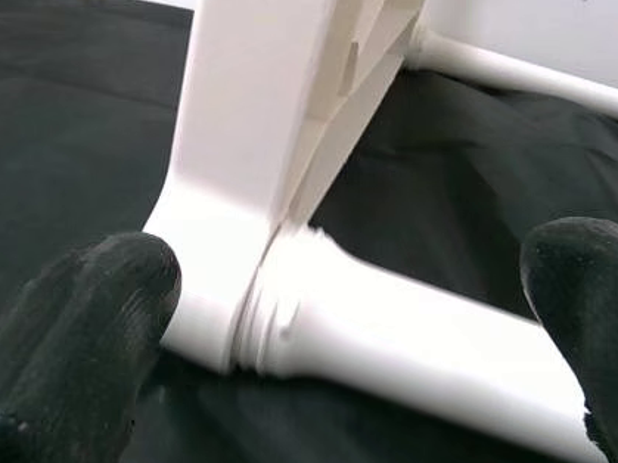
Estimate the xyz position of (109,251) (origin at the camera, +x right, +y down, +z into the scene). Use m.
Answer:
(-0.028, 0.003, 0.085)

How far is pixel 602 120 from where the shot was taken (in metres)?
0.47

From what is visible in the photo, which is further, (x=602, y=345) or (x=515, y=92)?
(x=515, y=92)

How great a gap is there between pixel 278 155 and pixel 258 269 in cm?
3.4

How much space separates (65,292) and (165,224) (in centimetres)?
10.4

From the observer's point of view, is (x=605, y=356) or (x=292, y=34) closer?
(x=605, y=356)

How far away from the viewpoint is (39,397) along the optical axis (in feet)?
0.20

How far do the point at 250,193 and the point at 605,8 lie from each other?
1.773 ft

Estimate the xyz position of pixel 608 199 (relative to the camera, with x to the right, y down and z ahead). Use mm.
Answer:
(171, -18, 340)

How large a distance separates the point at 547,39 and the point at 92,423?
621 mm

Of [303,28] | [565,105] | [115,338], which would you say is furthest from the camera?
[565,105]

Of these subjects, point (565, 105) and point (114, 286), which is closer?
point (114, 286)

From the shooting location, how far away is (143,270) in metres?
0.09

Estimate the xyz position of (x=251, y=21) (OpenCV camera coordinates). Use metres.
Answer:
(-0.015, -0.056, 0.156)

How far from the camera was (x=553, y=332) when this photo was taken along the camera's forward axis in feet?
0.32

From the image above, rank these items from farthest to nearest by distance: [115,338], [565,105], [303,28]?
[565,105] → [303,28] → [115,338]

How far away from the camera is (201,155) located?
0.576 feet

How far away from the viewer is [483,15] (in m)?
0.59

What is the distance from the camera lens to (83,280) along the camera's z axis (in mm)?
75

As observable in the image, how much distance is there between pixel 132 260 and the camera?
0.280ft

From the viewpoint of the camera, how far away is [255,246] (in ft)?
0.57

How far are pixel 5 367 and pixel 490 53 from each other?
57.8 centimetres
